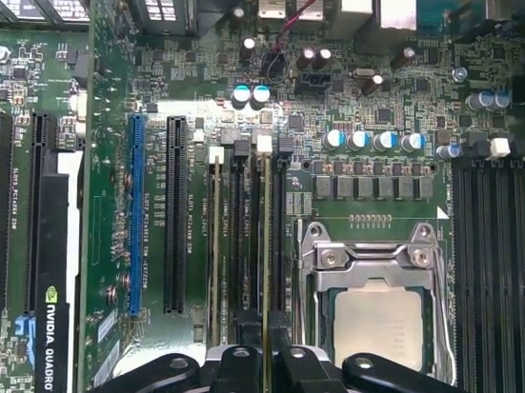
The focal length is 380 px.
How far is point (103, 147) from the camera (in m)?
0.121
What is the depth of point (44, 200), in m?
0.108
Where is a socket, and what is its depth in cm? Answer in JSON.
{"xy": [376, 314], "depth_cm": 17.8}
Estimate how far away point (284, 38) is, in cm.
18.6
